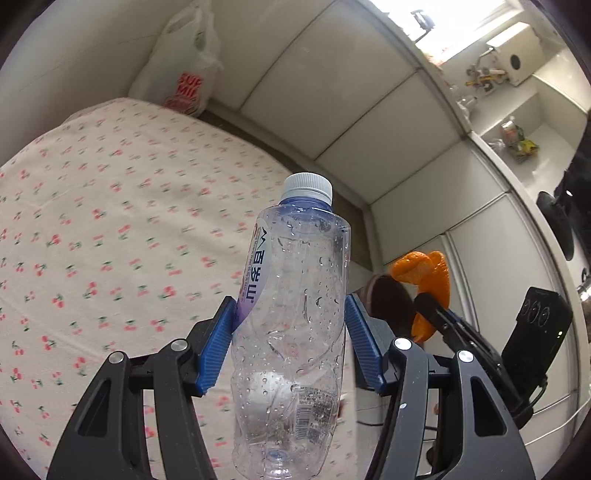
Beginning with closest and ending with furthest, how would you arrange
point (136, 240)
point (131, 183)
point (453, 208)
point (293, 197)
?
point (293, 197)
point (136, 240)
point (131, 183)
point (453, 208)

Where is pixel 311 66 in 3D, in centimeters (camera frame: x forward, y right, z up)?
(63.9, 7.5, 64.9)

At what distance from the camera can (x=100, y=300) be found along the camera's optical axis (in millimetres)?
167

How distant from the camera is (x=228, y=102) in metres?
0.77

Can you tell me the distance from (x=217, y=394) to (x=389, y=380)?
212 mm

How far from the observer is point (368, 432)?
0.53 meters

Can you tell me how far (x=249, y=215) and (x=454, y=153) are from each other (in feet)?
3.25

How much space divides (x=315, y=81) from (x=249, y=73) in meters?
0.25

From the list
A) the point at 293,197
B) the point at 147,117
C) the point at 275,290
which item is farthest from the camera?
the point at 147,117

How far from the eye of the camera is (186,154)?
32.5 centimetres

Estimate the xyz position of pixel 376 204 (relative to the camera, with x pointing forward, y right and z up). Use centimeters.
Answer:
(113.2, 45.3, 21.5)

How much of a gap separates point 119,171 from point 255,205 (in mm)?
226

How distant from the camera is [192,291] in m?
0.24

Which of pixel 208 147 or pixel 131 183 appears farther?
pixel 208 147

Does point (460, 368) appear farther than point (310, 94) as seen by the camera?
No

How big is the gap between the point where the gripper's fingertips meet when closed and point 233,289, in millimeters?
165

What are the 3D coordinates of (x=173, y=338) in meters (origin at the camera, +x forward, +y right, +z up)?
(0.203, -0.124, -0.099)

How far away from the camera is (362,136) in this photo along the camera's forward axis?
0.86m

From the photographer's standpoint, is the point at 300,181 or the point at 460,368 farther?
the point at 300,181

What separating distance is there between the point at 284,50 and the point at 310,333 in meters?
0.88

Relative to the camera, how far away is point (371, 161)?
0.96 m

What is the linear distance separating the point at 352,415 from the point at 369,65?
3.297ft

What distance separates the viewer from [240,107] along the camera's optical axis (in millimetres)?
797

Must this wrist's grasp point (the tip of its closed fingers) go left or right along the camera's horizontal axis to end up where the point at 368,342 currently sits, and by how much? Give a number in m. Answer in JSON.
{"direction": "right", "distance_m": 0.032}

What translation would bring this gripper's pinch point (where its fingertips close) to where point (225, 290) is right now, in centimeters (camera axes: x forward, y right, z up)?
(14.0, -8.0, -2.2)

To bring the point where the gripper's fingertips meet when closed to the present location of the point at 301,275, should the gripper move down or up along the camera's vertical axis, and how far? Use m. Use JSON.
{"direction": "up", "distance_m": 0.020}

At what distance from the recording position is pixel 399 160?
0.93 meters
